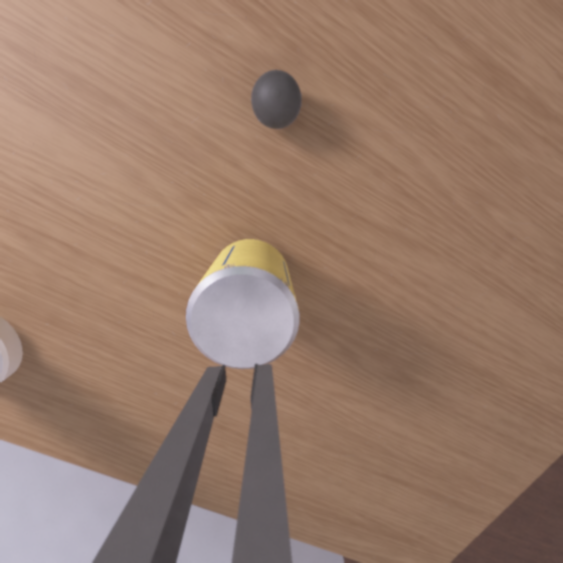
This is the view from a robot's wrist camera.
<question>Find the depth of the spot at pixel column 429, row 163. I need it in millimeters.</question>
<answer>271 mm</answer>
<question>What distance is the ball at column 275, row 99 from the camera at? I need it in millimeters.</question>
<answer>215 mm</answer>
<question>Is it the spot at pixel column 385, row 558 or the can at column 244, row 307 that's farther from the camera?</question>
<answer>the spot at pixel column 385, row 558</answer>
<question>Between the spot at pixel column 210, row 216 and the spot at pixel column 178, row 562, what's closest to the camera?</question>
<answer>the spot at pixel column 210, row 216</answer>
<question>which is deeper the spot at pixel column 388, row 221 or the spot at pixel column 409, row 462</question>
<answer>the spot at pixel column 409, row 462</answer>
